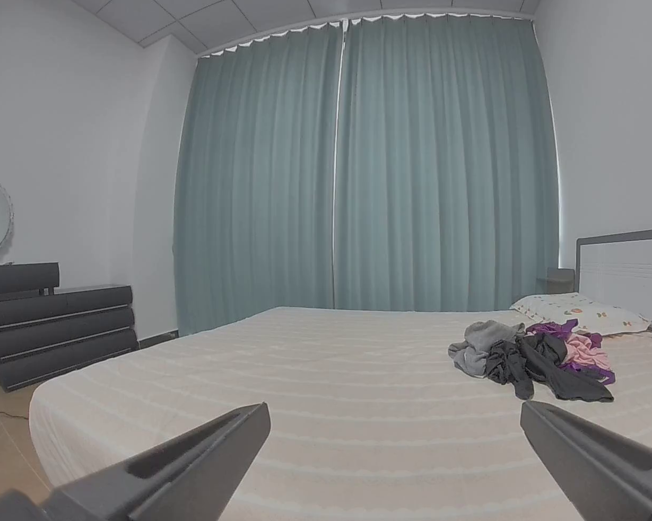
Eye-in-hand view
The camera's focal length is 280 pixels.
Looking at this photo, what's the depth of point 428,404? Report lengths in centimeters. 51
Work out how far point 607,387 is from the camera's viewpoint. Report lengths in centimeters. 39
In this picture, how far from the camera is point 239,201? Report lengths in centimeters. 235
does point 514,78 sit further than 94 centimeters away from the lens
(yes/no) Yes
